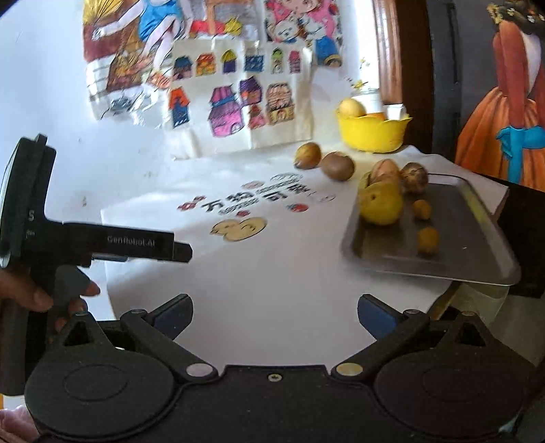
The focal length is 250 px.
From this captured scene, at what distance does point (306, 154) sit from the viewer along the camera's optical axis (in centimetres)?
49.7

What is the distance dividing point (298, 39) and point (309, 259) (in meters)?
0.564

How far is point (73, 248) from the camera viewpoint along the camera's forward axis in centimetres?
12.7

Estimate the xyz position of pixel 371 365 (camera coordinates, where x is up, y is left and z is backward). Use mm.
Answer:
(-35, -24, -52)

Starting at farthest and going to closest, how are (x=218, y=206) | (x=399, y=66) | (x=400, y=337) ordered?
(x=399, y=66), (x=218, y=206), (x=400, y=337)

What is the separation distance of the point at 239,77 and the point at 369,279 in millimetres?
478

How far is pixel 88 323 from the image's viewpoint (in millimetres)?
64

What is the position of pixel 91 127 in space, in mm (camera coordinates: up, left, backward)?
(183, 341, -369)

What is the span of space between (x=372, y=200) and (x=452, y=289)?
13.2cm

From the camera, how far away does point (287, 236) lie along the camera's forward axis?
0.997 feet

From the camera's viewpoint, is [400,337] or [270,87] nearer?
[400,337]

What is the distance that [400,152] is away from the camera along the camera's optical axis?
23.71 inches

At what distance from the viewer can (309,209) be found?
0.361 metres

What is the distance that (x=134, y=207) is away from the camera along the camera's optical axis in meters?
0.425

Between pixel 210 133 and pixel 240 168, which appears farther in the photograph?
pixel 240 168

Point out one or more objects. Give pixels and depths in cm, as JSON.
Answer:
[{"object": "orange dress", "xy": [480, 131], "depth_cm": 64.0}, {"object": "metal tray", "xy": [477, 258], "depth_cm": 21.0}, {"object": "yellow bowl", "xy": [373, 130], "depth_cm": 54.0}, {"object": "yellow pear", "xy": [380, 206], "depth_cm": 27.0}, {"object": "brown kiwi", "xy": [337, 166], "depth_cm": 42.9}]

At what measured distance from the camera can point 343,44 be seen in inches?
23.32

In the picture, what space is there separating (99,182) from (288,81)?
479 millimetres
